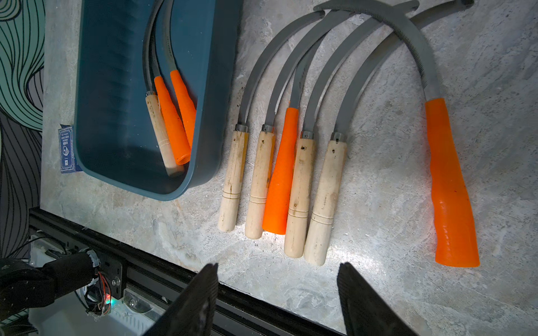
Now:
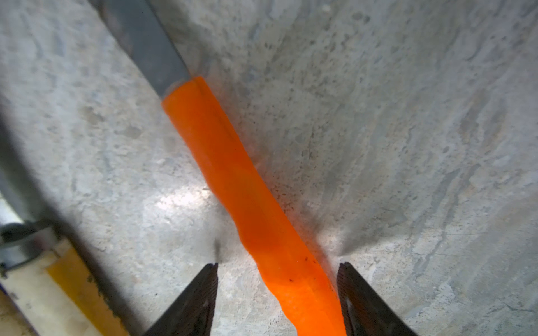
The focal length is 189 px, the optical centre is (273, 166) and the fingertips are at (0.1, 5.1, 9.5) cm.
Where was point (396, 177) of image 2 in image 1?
[528, 166]
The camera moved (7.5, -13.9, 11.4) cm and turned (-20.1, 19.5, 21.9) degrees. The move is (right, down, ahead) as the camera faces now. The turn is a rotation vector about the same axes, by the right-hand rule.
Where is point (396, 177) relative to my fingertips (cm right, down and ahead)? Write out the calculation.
Same point in image 1: (528, 166)
Lens distortion: small
Without the rotation = (528, 166) rotated by (20.1, -19.5, -21.9) degrees = (395, 39)
Shift in y = 39 - 177 = -138 px
Pixels from centre = 39 - 166 = -127 px
Depth = (focal length * move down - pixels from centre * move ahead) / shift = (189 * (-13.9) - (-127) * 11.4) / (-138) = (-2627.1 - (-1447.8)) / (-138) = -1179.3 / (-138) = 8.5 cm
Right of the camera = (x - centre x) * depth / focal length = (396 - 273) * 8.5 / 189 = 5.5 cm
Down from the camera = (y - centre y) * depth / focal length = (177 - 166) * 8.5 / 189 = 0.5 cm
Offset = (right, down, depth) - fingertips = (5.5, 0.5, 8.5) - (0.1, 5.1, 9.5) = (5.4, -4.6, -1.0) cm
Would the fingertips close on that exact spot? no
